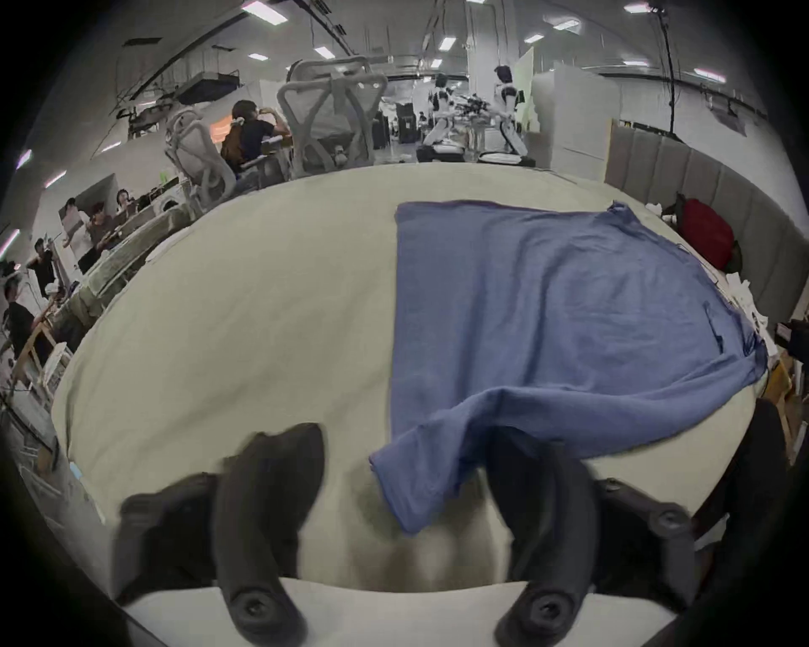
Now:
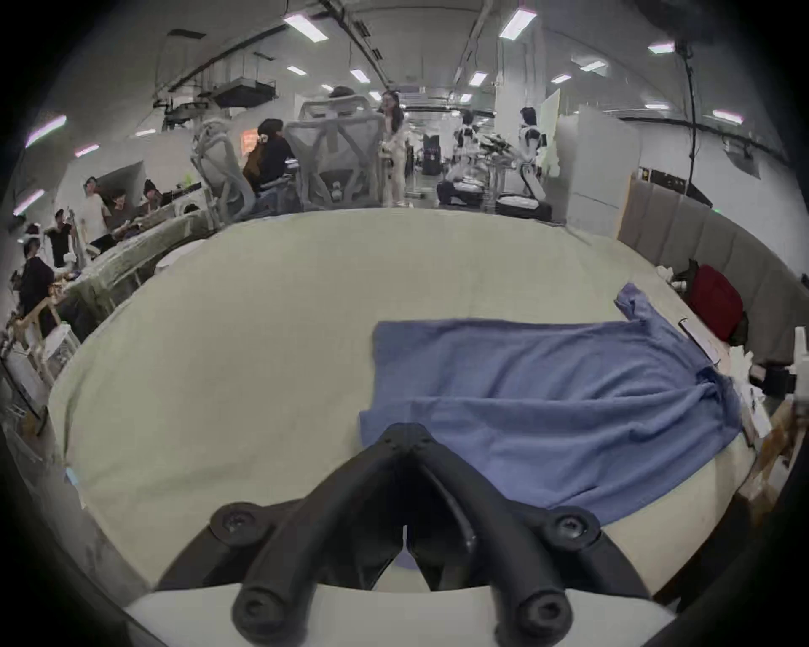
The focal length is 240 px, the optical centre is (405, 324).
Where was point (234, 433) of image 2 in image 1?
[243, 356]
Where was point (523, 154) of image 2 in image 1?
[501, 111]
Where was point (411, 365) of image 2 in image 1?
[426, 265]
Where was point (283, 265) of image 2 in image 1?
[277, 219]
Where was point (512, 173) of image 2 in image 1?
[492, 131]
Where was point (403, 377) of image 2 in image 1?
[421, 275]
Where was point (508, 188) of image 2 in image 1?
[489, 146]
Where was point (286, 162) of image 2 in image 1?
[263, 141]
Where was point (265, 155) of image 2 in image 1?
[242, 138]
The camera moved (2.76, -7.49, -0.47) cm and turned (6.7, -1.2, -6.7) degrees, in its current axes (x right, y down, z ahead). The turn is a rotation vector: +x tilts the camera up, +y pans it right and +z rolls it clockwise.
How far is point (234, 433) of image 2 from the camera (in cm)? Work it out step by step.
Match in image 1: (243, 356)
Lens distortion: too large to triangulate
Depth ≈ 18.1 cm
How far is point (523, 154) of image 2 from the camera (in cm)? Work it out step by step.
Match in image 1: (501, 111)
Lens distortion: too large to triangulate
Depth ≈ 208.1 cm
